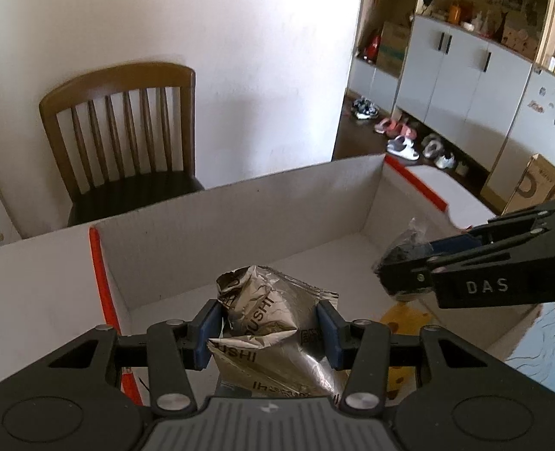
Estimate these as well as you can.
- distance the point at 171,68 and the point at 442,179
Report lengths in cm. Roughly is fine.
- roughly 73 centimetres
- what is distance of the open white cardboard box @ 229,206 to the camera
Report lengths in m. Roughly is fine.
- roughly 0.25 metres
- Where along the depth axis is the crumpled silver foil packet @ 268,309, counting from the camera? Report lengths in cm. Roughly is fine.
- roughly 14 centimetres
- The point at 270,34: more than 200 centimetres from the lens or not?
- nope
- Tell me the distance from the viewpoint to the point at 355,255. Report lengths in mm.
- roughly 350 millimetres
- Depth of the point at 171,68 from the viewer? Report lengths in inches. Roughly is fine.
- roughly 31 inches
